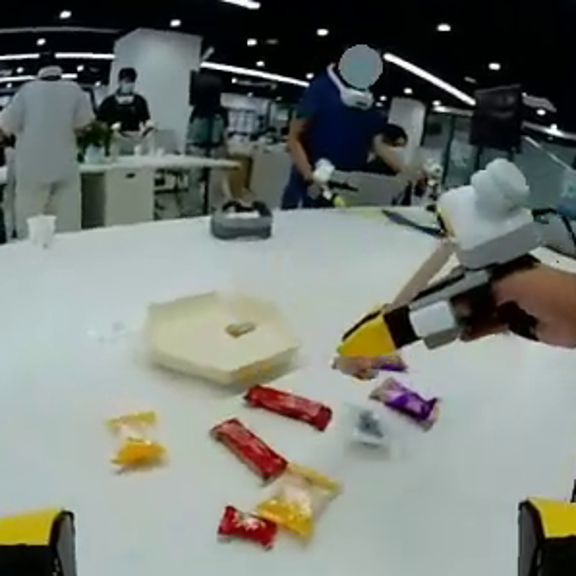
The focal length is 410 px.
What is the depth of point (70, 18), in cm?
375.5
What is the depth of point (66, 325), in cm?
54.5
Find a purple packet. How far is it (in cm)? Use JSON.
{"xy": [404, 401], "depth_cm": 45.8}
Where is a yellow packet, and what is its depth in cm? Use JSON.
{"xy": [302, 491], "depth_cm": 31.6}
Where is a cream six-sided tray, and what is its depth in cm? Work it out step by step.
Position in the image: (229, 339)
Endpoints: (145, 338), (294, 338)
Size in the image = 294 - 145 = 149 px
Actual size: about 20.1 cm
Distance from the camera = focal length * actual size / size in the image = 410 * 20.1 / 149 = 55.3 cm
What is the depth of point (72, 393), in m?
0.41
